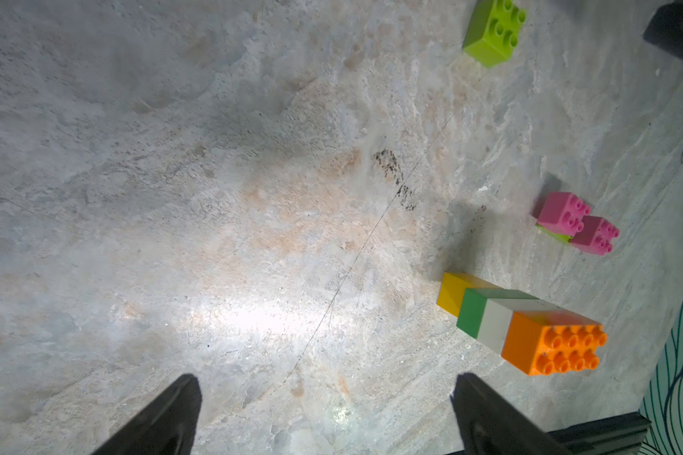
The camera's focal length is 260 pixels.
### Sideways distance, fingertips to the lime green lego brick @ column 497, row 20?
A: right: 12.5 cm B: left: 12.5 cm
A

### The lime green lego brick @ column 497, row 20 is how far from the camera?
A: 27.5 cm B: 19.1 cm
B

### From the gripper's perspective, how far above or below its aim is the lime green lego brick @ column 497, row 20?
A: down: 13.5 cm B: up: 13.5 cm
B

